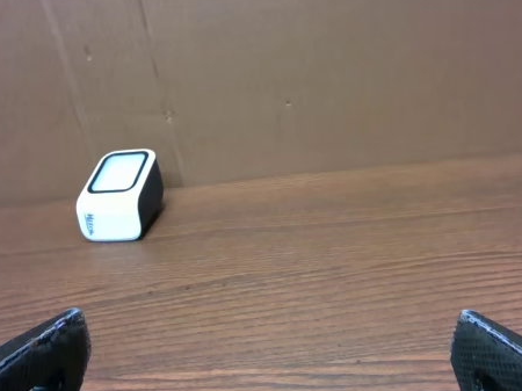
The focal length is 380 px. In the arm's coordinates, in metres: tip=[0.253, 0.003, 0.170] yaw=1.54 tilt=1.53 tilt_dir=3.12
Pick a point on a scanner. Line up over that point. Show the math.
Scanner: at (117, 194)
Where the gripper would land: below the picture
Offset right in the picture ≈ -0.216 m
Offset up in the picture ≈ 0.368 m
Picture right, in the arm's axes = (cos(yaw), sin(yaw)) = (cos(1.54), sin(1.54)) = (0.031, 1.000)
Picture up, in the arm's axes = (-sin(yaw), cos(yaw)) = (-1.000, 0.031)
Move = offset right × picture right + offset up × picture up = -0.216 × (0.031, 1.000) + 0.368 × (-1.000, 0.031) = (-0.375, -0.205) m
Target = tip + move = (0.253, 0.003) + (-0.375, -0.205) = (-0.122, -0.202) m
Length of the move = √((-0.375)² + (-0.205)²) = 0.427 m
Already lined up (within 0.02 m)? 0.427 ≥ 0.02, so no
